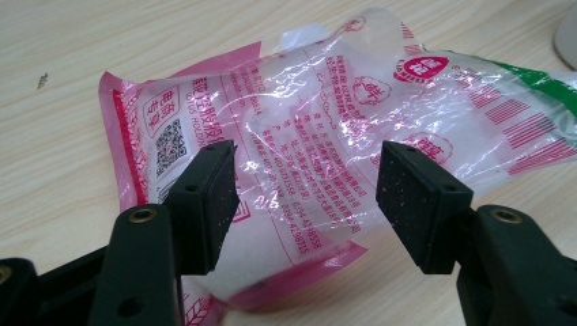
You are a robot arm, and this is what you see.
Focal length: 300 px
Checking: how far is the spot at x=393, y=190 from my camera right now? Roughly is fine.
9 centimetres
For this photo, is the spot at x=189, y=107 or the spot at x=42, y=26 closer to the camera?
the spot at x=189, y=107
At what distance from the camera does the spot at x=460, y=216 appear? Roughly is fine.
7 centimetres
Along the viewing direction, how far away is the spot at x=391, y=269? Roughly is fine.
14 centimetres
